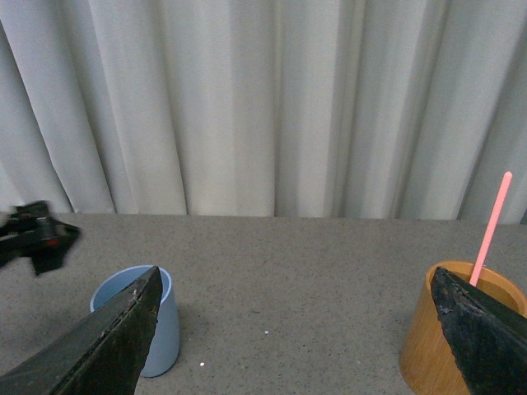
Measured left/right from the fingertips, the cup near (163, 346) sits 113 mm to the left.
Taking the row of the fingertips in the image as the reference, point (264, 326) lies below it.
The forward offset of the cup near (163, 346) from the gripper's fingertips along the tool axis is 142 mm.
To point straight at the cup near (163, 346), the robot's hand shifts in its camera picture down.
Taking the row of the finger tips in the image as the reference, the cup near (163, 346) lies below it.
